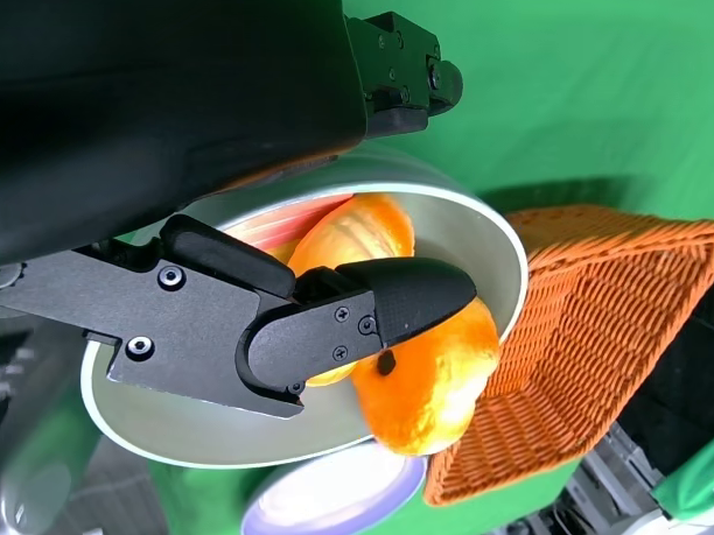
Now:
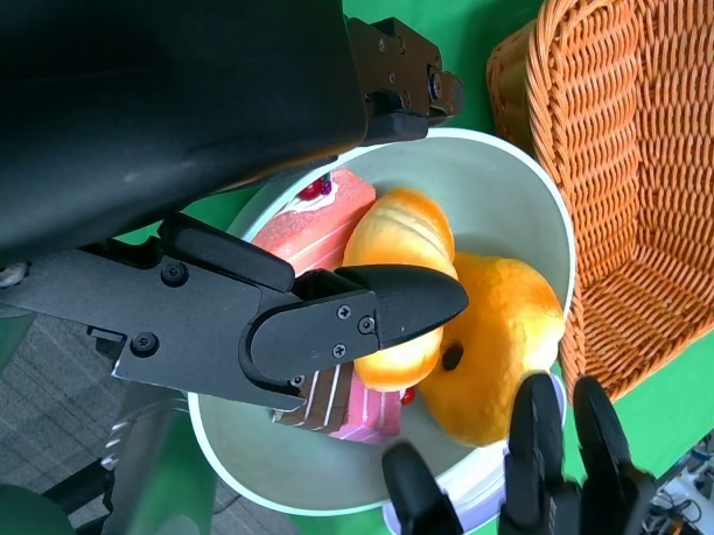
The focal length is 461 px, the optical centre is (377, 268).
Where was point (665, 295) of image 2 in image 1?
[531, 429]
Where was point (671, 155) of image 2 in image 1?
[579, 335]
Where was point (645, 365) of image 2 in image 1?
[491, 481]
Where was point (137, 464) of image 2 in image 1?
[34, 402]
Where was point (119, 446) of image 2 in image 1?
[21, 377]
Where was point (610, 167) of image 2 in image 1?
[532, 325]
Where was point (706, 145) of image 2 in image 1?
[604, 342]
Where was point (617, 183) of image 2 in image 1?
[533, 337]
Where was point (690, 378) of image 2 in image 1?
hidden
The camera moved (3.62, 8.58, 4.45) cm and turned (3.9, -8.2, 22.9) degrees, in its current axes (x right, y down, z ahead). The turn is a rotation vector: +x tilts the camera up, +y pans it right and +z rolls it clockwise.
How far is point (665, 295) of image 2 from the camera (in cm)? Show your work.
In image 1: (531, 429)
Lens distortion: small
Without the rotation = (531, 429) rotated by (-3.9, 8.2, -22.9) degrees = (675, 383)
Disparity in y = 383 - 295 = 88 px
Pixels from centre = 383 - 268 = 115 px
Depth = (focal length · move down - pixels from centre · move ahead) / disparity = (461 · 8.58 - 115 · 4.45) / 88 = (3955.38 - 511.75) / 88 = 3443.63 / 88 = 39.1 cm
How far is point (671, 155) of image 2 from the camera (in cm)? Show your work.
In image 1: (579, 335)
Lens distortion: small
Without the rotation = (579, 335) rotated by (-3.9, 8.2, -22.9) degrees = (682, 268)
Disparity in y = 268 - 155 = 113 px
Pixels from centre = 268 - 268 = 0 px
Depth = (focal length · move down - pixels from centre · move ahead) / disparity = (461 · 8.58 - 0 · 4.45) / 113 = (3955.38 - 0) / 113 = 3955.38 / 113 = 35.0 cm
